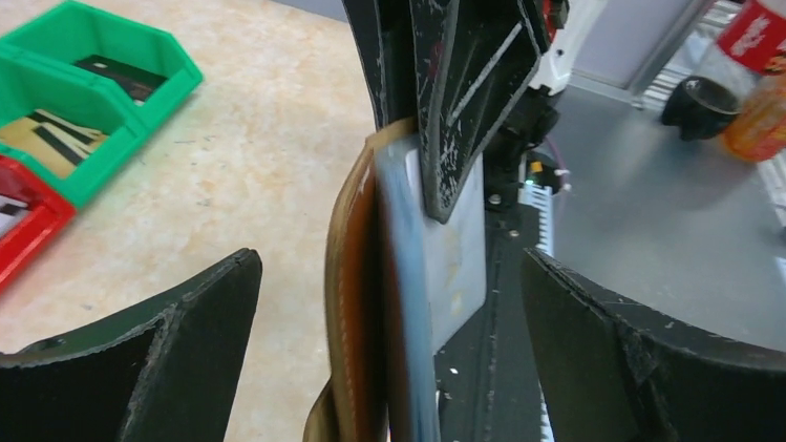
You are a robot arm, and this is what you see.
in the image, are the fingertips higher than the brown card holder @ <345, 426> yes
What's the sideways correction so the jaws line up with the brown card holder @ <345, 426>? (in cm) left: 1.0 cm
